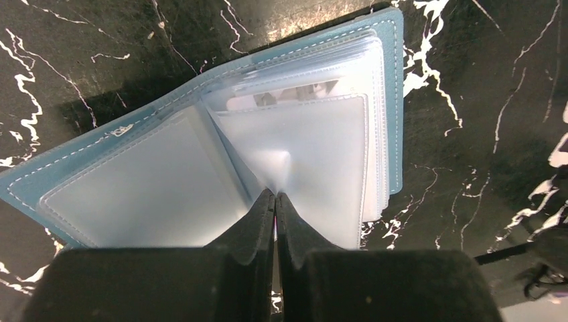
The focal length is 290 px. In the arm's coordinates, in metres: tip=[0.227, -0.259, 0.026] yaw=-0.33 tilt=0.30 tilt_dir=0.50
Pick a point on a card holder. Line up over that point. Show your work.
Card holder: at (134, 181)
Where the gripper would land: (270, 186)
Offset right in the image: about -0.060 m
Offset up in the image: about 0.025 m
Image right, in the arm's axes = (cos(yaw), sin(yaw)) = (cos(-0.33), sin(-0.33)) = (0.946, -0.324)
Image up, in the arm's axes = (-sin(yaw), cos(yaw)) = (0.324, 0.946)
Move = offset right * image right + offset up * image up = -0.060 * (0.946, -0.324) + 0.025 * (0.324, 0.946) = (-0.049, 0.043) m
Goal = tip + move = (0.227, -0.259) + (-0.049, 0.043) = (0.178, -0.216) m
Length of the move = sqrt((-0.049)^2 + 0.043^2) = 0.065 m
Lined up before moving (within 0.02 m)? 0.065 >= 0.02, so no
